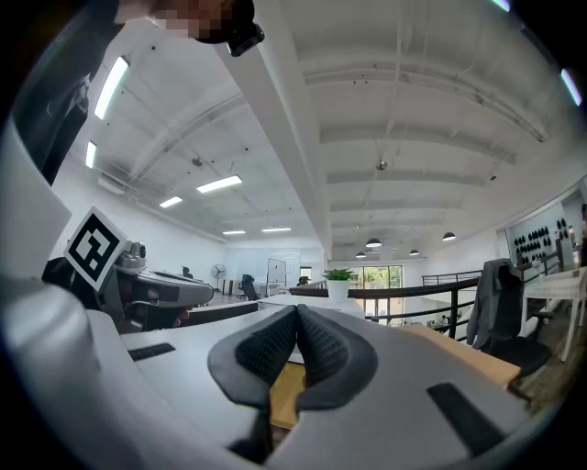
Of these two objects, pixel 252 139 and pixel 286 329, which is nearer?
pixel 286 329

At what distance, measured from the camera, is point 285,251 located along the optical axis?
20.743 ft

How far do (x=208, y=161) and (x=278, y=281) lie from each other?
4.842 meters

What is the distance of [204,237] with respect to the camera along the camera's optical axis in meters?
6.333

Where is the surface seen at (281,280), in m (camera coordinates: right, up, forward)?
(-0.608, -1.840, 5.671)

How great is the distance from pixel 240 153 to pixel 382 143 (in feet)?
10.364

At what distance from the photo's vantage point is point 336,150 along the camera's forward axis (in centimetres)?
276.2

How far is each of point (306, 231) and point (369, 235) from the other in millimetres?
3007

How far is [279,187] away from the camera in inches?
164.37

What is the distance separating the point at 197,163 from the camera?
216.6cm

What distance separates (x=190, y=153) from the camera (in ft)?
8.867

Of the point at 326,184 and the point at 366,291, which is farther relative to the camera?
the point at 326,184

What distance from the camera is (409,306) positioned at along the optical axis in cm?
467.5

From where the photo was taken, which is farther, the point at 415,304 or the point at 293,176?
the point at 415,304

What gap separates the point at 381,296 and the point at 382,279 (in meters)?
5.913

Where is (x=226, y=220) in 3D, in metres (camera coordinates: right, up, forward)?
(-3.396, 0.778, 6.352)

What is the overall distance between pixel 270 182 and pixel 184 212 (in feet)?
14.609

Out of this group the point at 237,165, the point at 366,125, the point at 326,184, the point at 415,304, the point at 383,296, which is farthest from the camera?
the point at 415,304

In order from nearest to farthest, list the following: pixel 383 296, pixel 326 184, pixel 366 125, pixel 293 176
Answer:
pixel 383 296
pixel 293 176
pixel 366 125
pixel 326 184

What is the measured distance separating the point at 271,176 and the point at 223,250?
5.065 m

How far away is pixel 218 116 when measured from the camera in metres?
1.779

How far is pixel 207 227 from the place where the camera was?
6144 mm

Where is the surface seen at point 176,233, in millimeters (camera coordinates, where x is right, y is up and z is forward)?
(-5338, 139, 5117)
